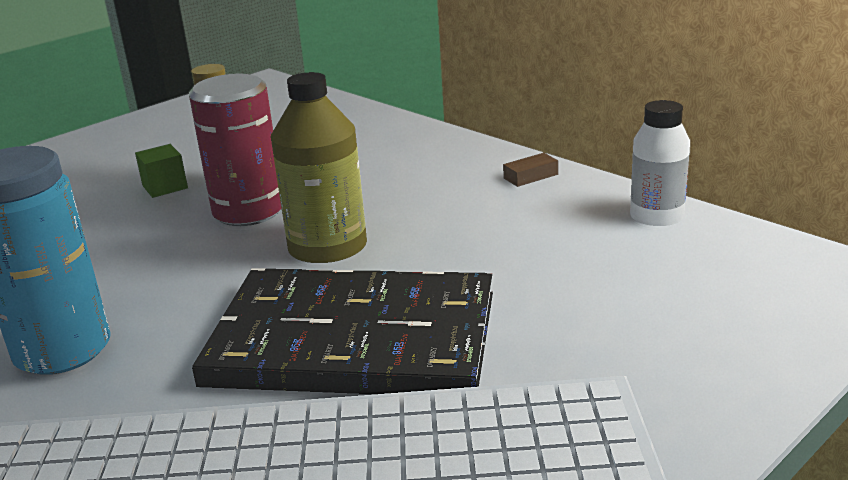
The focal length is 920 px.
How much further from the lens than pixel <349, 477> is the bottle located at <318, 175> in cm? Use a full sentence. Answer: Along the optical axis, the bottle located at <318, 175> is offset behind pixel <349, 477> by 21.1 centimetres.
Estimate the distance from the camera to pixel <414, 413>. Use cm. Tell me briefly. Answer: The photo places pixel <414, 413> at a depth of 55.1 centimetres.
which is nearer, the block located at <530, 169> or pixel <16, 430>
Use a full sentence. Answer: Measured from the camera, the closer of the block located at <530, 169> and pixel <16, 430> is pixel <16, 430>.
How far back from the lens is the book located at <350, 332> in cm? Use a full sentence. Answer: The z-distance from the camera to the book located at <350, 332> is 63.0 centimetres.
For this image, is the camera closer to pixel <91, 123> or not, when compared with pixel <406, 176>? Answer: nope
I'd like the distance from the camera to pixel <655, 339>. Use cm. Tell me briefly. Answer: From the lens, pixel <655, 339> is about 62.9 centimetres away.
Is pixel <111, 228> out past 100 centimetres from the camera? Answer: nope
